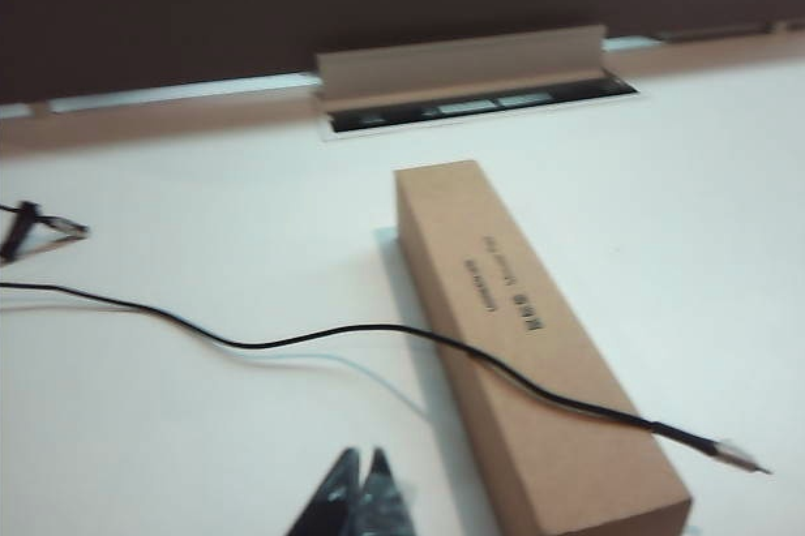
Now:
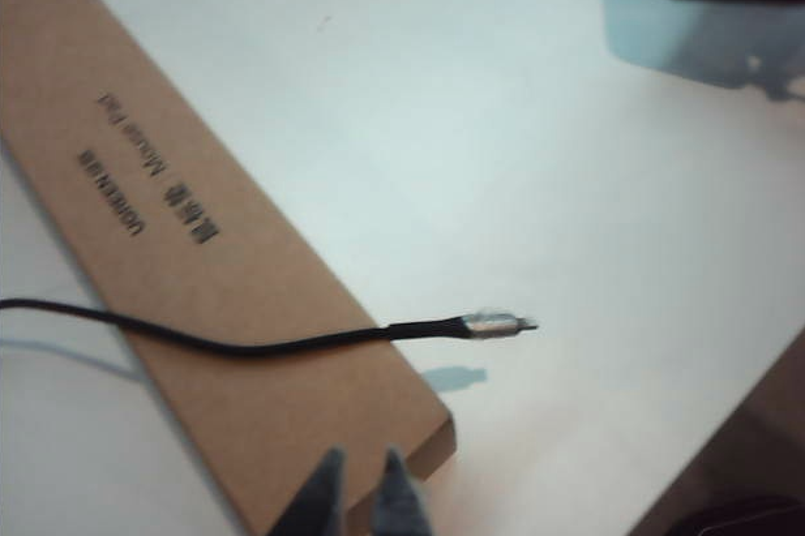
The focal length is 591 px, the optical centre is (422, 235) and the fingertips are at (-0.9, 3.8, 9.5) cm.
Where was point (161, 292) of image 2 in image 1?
[501, 346]
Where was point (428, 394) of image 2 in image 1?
[676, 477]
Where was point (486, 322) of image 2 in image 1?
[728, 451]
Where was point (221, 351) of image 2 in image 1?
[534, 391]
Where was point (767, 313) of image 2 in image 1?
out of view
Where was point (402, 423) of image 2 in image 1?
[653, 486]
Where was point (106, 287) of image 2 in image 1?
[466, 332]
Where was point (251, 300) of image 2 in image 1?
[558, 371]
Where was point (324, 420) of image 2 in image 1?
[595, 461]
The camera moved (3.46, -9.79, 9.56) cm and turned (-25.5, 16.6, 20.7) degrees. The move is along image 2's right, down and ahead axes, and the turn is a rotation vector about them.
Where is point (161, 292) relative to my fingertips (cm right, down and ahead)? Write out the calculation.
Match in image 1: (501, 346)
Lens distortion: small
Without the rotation = (501, 346) rotated by (25.5, -16.6, -20.7) degrees = (315, 78)
Parallax in y = 78 - 292 = -214 px
Pixels from centre = 78 - 235 = -157 px
Depth = (focal length * move down - pixels from centre * move ahead) / parallax = (591 * (-9.79) - (-157) * 9.56) / (-214) = (-5785.89 - (-1500.92)) / (-214) = -4284.97 / (-214) = 20.0 cm
Right of the camera = (x - centre x) * depth / focal length = (161 - 422) * 20.0 / 591 = -8.8 cm
Down from the camera = (y - centre y) * depth / focal length = (292 - 235) * 20.0 / 591 = 1.9 cm
Offset = (right, down, depth) - fingertips = (-8.8, 1.9, 20.0) - (-0.9, 3.8, 9.5) = (-7.9, -1.9, 10.5) cm
Between the fingers? no
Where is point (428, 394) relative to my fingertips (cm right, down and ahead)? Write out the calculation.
Match in image 1: (676, 477)
Lens distortion: small
Without the rotation = (676, 477) rotated by (25.5, -16.6, -20.7) degrees = (500, 135)
Parallax in y = 135 - 394 = -259 px
Pixels from centre = 135 - 235 = -100 px
Depth = (focal length * move down - pixels from centre * move ahead) / parallax = (591 * (-9.79) - (-100) * 9.56) / (-259) = (-5785.89 - (-956)) / (-259) = -4829.89 / (-259) = 18.6 cm
Right of the camera = (x - centre x) * depth / focal length = (428 - 422) * 18.6 / 591 = 0.2 cm
Down from the camera = (y - centre y) * depth / focal length = (394 - 235) * 18.6 / 591 = 5.0 cm
Offset = (right, down, depth) - fingertips = (0.2, 5.0, 18.6) - (-0.9, 3.8, 9.5) = (1.1, 1.2, 9.1) cm
Between the fingers? no
